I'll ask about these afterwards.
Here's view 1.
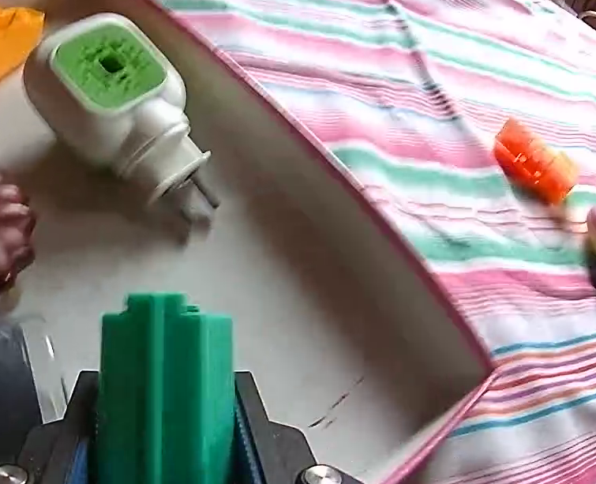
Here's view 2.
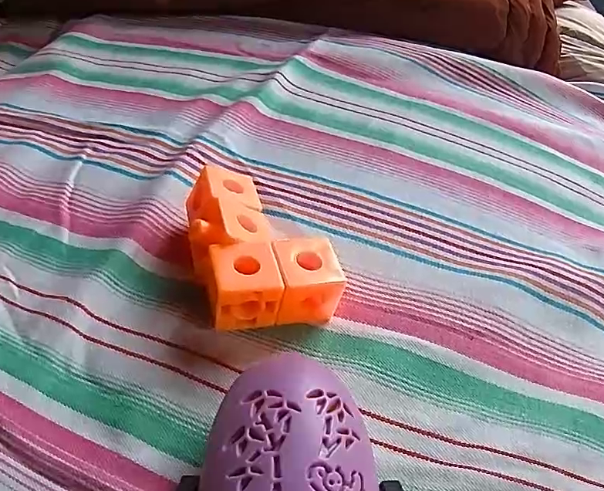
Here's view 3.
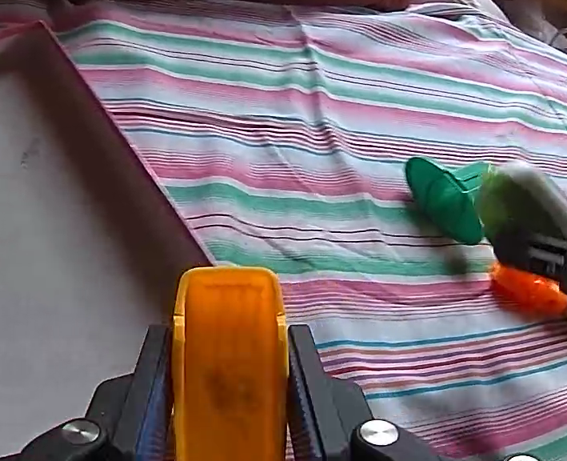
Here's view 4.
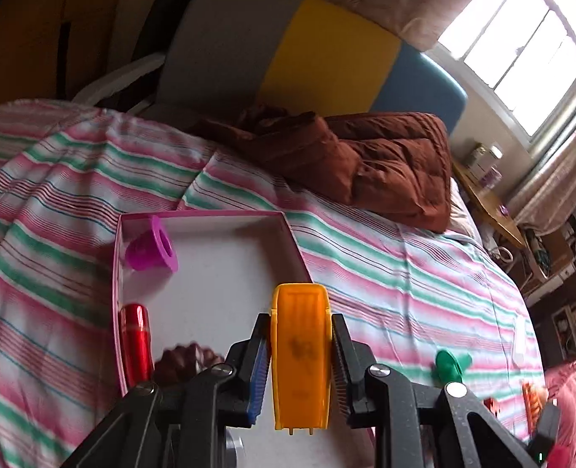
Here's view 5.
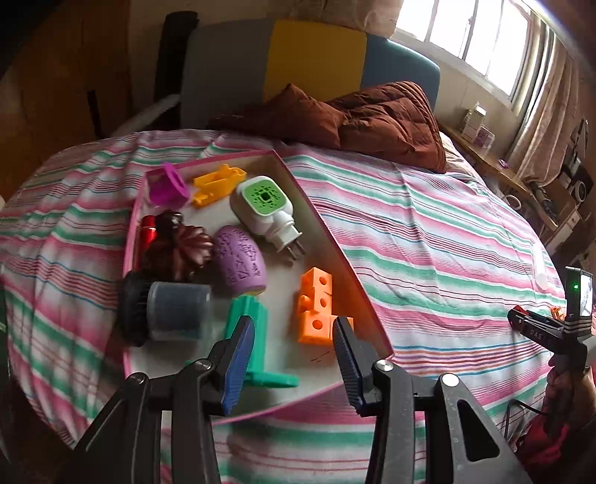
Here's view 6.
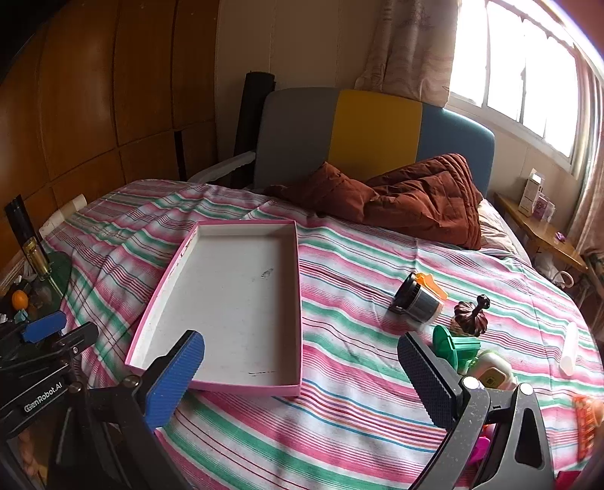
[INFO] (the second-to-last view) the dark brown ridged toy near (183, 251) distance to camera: 167 mm
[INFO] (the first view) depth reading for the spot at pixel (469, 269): 215 mm
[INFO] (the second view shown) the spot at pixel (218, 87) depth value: 258 mm
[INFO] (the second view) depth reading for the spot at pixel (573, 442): 128 mm
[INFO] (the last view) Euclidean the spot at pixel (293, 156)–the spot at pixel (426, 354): 1076 mm
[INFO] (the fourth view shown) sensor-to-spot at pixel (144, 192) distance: 286 mm
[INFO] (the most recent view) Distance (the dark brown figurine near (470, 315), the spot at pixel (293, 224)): 328 mm
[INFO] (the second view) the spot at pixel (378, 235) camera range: 186 mm
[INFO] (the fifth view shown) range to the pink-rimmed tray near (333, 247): 206 mm
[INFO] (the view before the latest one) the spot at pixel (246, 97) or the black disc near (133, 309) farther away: the spot at pixel (246, 97)
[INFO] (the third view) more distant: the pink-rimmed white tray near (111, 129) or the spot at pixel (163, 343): the pink-rimmed white tray near (111, 129)
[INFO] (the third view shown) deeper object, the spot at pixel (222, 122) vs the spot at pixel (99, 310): the spot at pixel (222, 122)
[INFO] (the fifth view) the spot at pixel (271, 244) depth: 230 mm
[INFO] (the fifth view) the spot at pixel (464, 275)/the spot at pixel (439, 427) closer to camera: the spot at pixel (439, 427)
